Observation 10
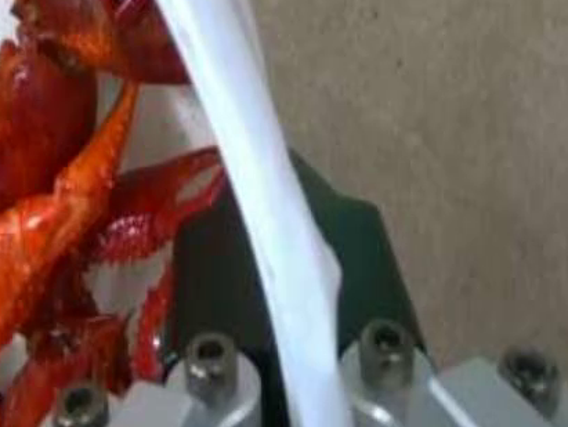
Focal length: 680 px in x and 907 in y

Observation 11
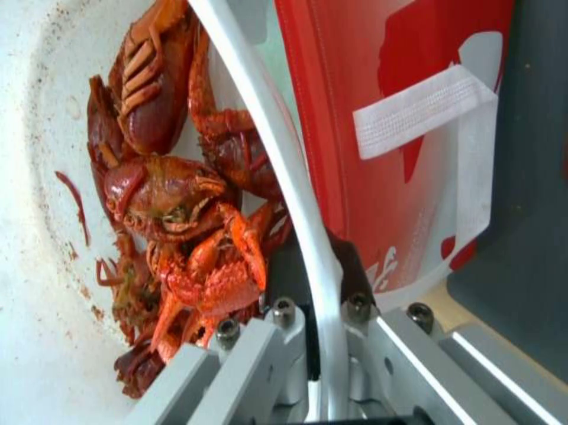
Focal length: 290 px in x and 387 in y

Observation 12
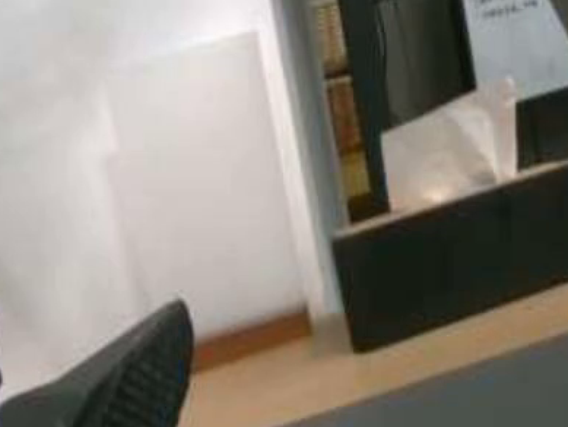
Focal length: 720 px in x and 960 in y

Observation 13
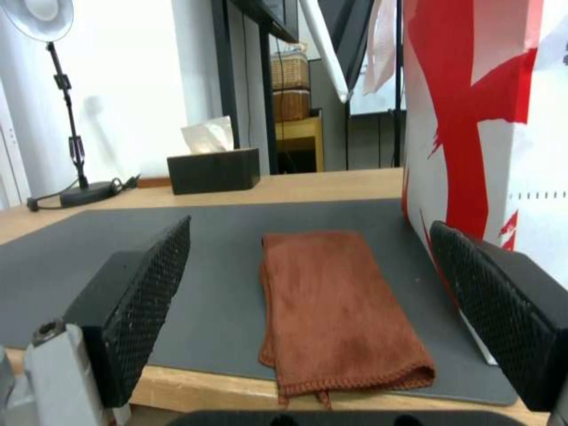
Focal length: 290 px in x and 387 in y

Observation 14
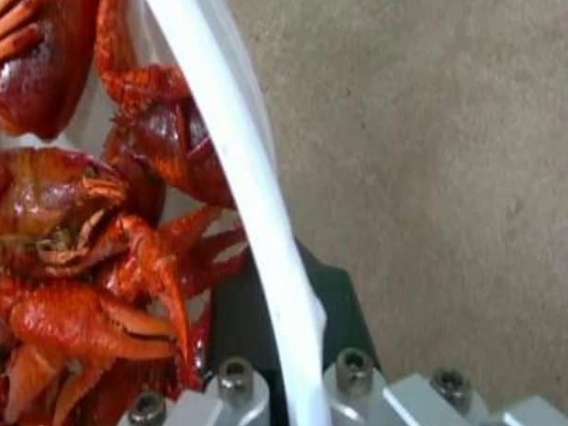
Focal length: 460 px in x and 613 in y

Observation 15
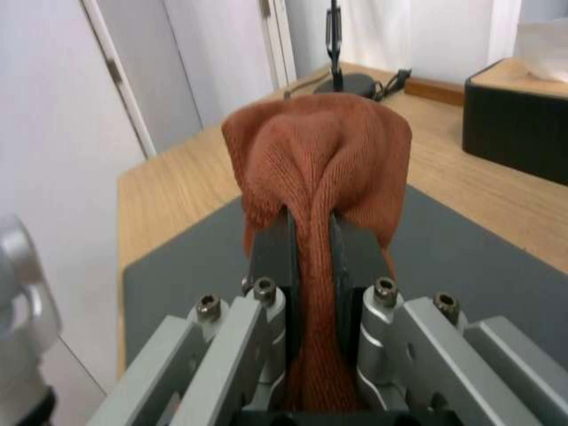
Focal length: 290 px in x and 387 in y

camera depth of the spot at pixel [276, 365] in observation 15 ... 9.0 cm
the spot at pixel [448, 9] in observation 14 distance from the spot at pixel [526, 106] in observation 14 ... 14.7 cm
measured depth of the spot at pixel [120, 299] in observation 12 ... 81.0 cm
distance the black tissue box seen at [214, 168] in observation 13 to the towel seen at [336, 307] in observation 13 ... 59.5 cm
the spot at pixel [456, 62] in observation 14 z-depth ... 69.5 cm
